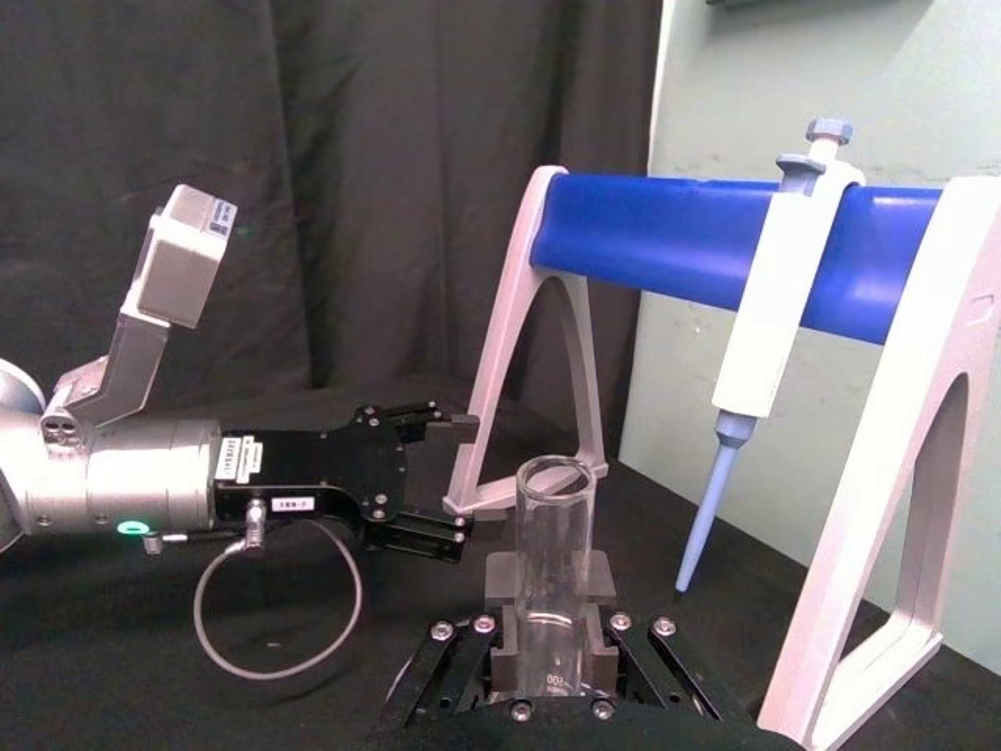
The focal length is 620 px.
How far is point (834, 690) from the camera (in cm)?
33.8
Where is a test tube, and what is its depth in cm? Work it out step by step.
Location: (554, 484)
Opposite edges: (518, 575), (587, 576)
Apparent size = √((587 − 518)² + (576 − 575)²) = 69 px
Physical size ≈ 1.6 cm
Distance from the camera = focal length × physical size ÷ apparent size = 620 × 1.6 ÷ 69 = 14.4 cm
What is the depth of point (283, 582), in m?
0.421
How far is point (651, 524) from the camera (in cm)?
52.0
